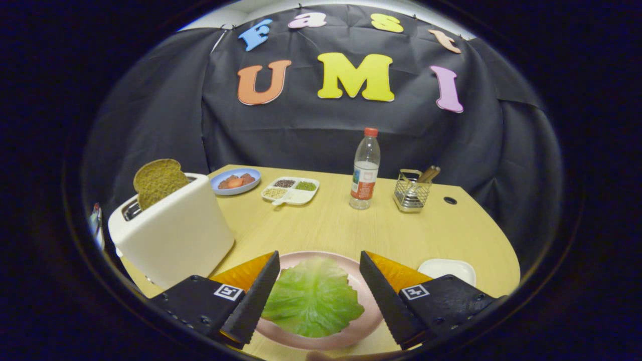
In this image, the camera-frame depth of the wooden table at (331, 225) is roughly 36.1 centimeters.
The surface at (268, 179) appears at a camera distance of 57.6 centimeters.
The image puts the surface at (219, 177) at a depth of 54.0 centimeters.
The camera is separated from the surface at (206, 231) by 19.4 centimeters.
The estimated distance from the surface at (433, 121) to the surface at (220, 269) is 95.6 centimeters.
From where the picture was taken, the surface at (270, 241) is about 29.8 centimeters away.
